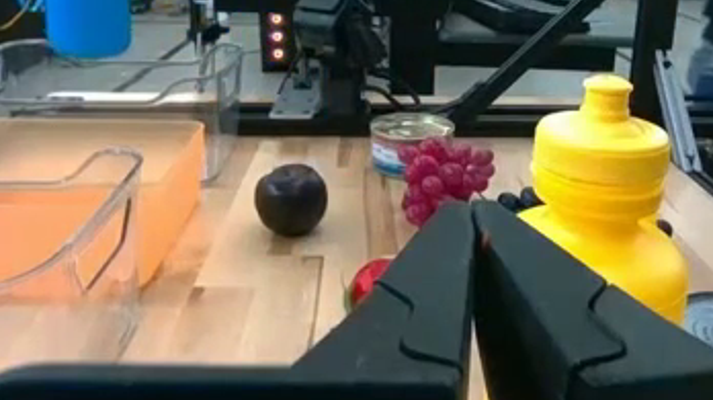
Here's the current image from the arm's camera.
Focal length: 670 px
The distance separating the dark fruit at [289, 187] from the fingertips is four hundred twenty-nine millimetres.
